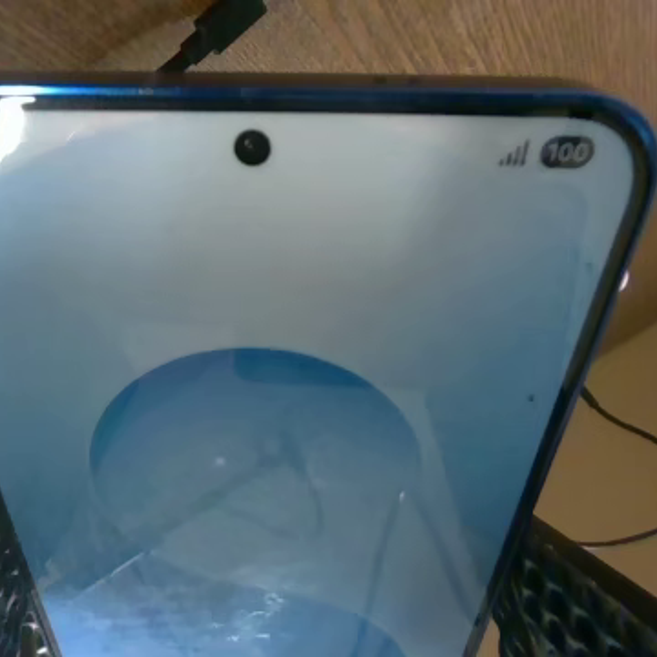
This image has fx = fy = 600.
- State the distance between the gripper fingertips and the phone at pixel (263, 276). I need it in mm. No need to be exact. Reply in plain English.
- About 51 millimetres straight-line.
